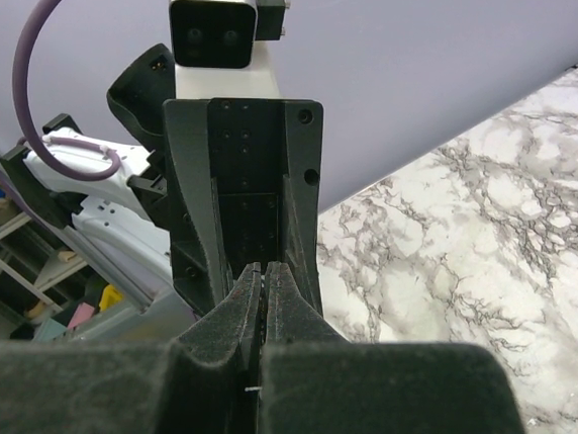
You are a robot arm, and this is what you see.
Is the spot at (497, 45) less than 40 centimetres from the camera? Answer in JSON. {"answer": false}
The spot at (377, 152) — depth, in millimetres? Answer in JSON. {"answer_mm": 797}
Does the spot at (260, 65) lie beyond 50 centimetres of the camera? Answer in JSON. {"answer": false}
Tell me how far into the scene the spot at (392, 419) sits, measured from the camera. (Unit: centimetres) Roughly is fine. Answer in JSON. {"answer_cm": 3}
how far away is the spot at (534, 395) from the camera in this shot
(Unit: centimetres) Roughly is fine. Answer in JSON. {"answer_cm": 38}
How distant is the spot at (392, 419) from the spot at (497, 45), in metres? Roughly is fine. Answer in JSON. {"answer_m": 0.87}
